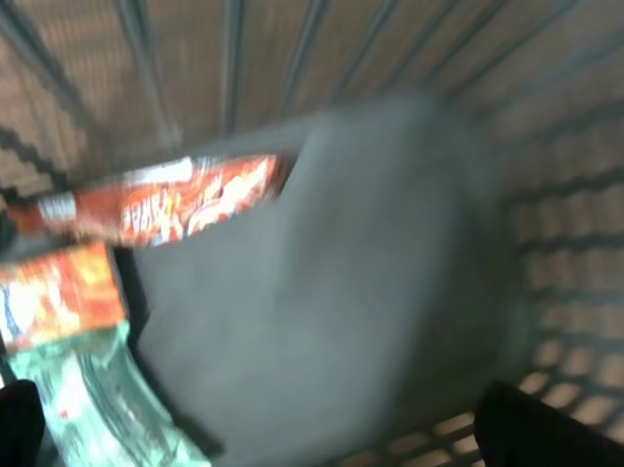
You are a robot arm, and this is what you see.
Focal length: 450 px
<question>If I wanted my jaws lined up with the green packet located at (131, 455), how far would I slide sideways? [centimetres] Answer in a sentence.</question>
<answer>To be in line with the green packet located at (131, 455), the fingertips should slide 7.7 centimetres to the left.</answer>
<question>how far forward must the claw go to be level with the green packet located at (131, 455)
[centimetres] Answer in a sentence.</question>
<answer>Counting only the direction the gripper points, the green packet located at (131, 455) is ahead of the jaw tips by 12.0 centimetres.</answer>
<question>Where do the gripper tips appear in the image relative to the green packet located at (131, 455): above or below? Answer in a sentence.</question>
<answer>In the image, the gripper tips are above the green packet located at (131, 455).</answer>
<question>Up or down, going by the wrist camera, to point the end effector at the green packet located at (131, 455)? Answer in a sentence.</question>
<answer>Going by the hand-eye camera, the hand must shift toward the green packet located at (131, 455) down.</answer>
